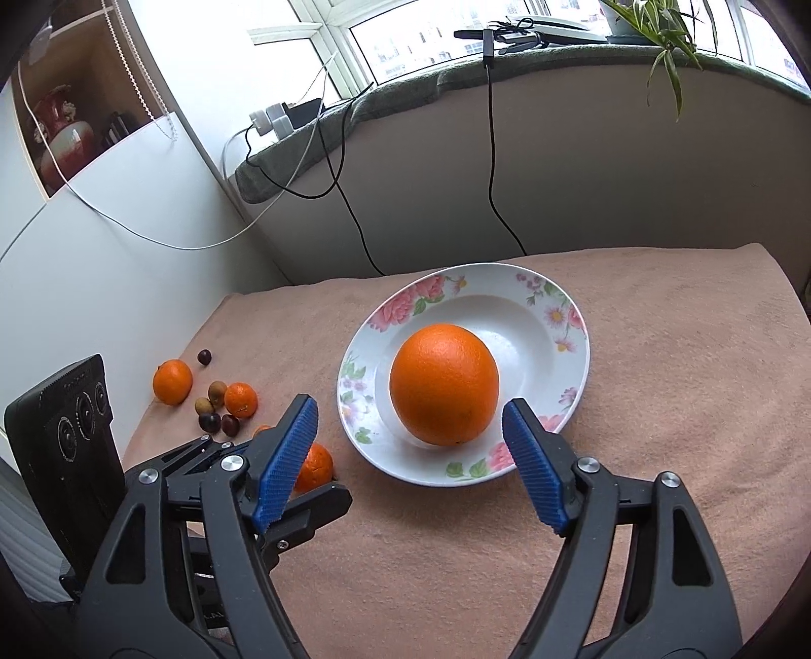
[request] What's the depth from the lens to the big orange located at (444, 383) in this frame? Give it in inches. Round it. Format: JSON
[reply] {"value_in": 6}
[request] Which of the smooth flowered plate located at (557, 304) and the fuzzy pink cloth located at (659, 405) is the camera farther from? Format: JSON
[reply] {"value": "smooth flowered plate"}
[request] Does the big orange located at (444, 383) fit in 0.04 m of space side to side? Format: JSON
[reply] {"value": false}
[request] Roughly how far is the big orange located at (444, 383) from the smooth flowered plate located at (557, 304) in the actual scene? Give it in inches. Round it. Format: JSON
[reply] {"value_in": 4}
